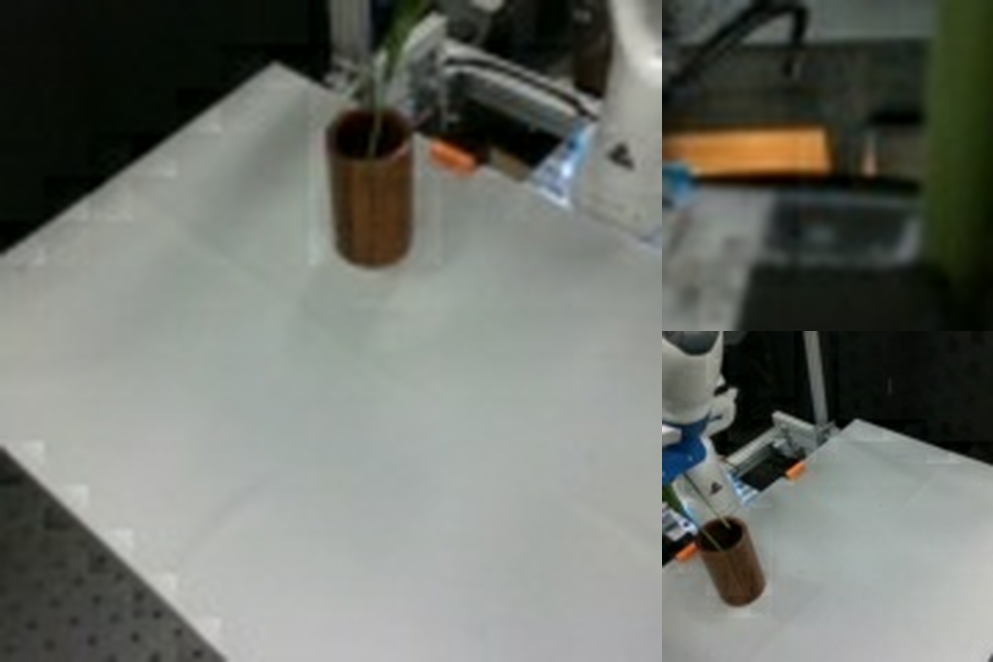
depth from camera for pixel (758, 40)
Approx. 1.79 m
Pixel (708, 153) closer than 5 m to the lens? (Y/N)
Y
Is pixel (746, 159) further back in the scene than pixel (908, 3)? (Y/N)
Y
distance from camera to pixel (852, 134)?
Approx. 2.22 m
